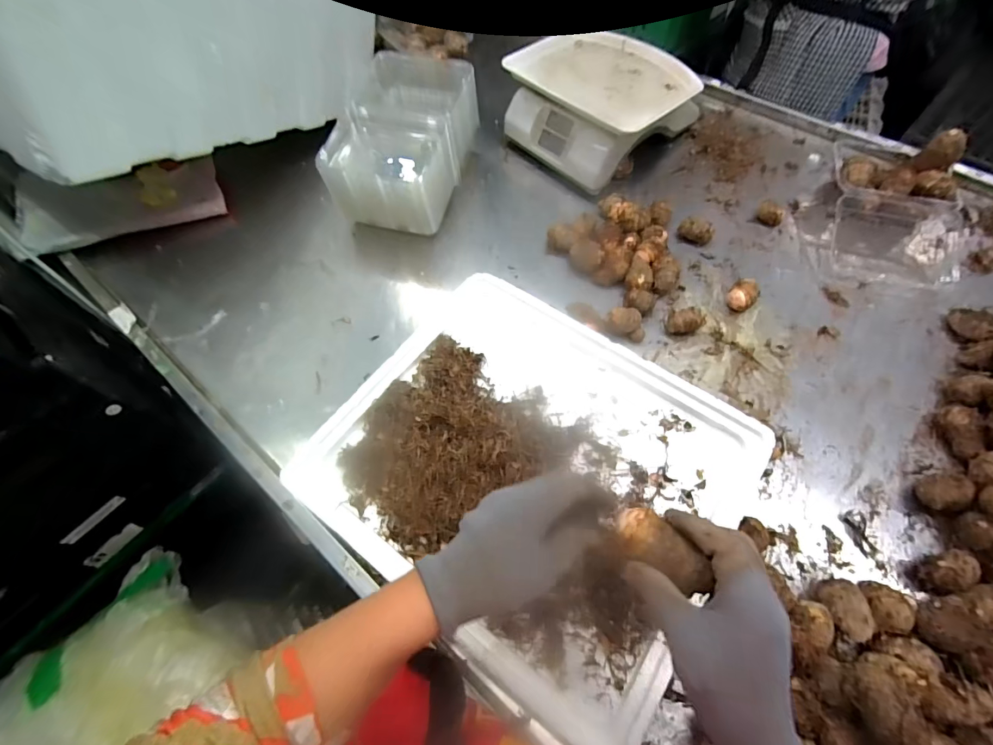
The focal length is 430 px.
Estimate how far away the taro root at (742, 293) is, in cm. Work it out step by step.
Endpoints: (742, 278), (742, 312)
True span: about 5.0 cm
Span in the image = 312 - 278 = 34 px
Depth = focal length * true span / span in the image = 430 * 5.0 / 34 = 63.2 cm
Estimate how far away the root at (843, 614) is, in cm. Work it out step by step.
Endpoints: (824, 580), (870, 640)
True span: about 7.7 cm
Span in the image = sqrt((870 - 824)^2 + (640 - 580)^2) = 76 px
Depth = focal length * true span / span in the image = 430 * 7.7 / 76 = 43.6 cm
